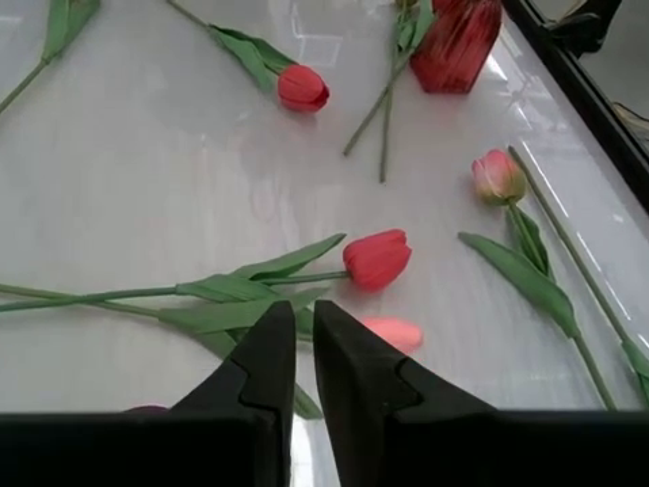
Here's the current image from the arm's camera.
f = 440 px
The leaf located at (531,282), left or right of the fingertips, and how much? I need it in mm.
right 181
Is the robot's tool lined up with the red tulip located at (378,252), allowing 40 millimetres of error?
no
How far laterally do the gripper fingers have to travel to be aligned with the pink tulip located at (497,175)? I need it in mm.
right 174
How far forward until the jaws are level with the leaf located at (531,282)? I need it in mm. Just the number.
188
